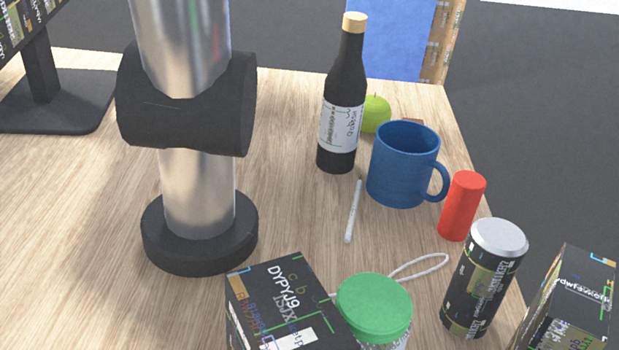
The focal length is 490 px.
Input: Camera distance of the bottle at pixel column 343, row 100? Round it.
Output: 0.66 m.
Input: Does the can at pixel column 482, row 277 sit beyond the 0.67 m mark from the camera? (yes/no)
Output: No.
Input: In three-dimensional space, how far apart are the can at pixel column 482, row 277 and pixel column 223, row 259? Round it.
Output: 0.27 m.
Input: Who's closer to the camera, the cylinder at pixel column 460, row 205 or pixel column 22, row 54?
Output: The cylinder at pixel column 460, row 205.
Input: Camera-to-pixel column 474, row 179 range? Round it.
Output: 0.60 m.
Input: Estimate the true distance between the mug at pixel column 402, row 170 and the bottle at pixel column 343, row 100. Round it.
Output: 0.12 m.
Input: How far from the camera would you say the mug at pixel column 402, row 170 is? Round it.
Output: 0.65 m.
